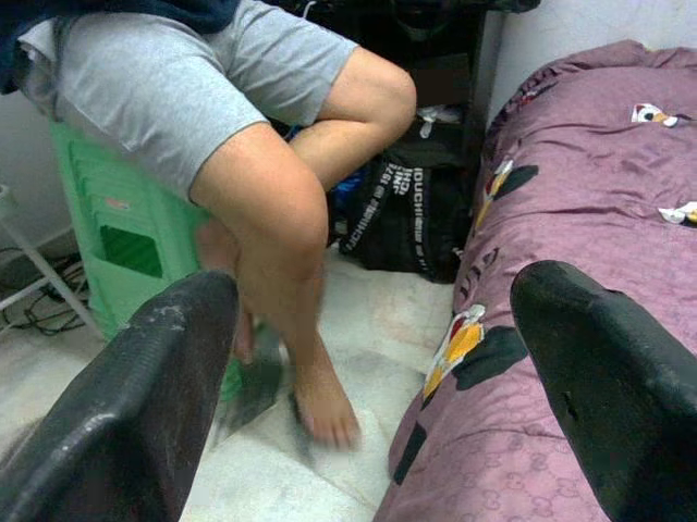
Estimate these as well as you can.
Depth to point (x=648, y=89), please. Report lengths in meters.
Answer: 1.051 m from the camera.
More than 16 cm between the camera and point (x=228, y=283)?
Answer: No
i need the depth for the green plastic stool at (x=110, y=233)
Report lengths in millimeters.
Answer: 840 mm from the camera.
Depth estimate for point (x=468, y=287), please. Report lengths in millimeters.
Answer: 695 mm, roughly.
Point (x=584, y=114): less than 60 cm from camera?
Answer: No
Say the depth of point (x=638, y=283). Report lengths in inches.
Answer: Roughly 20.2 in.
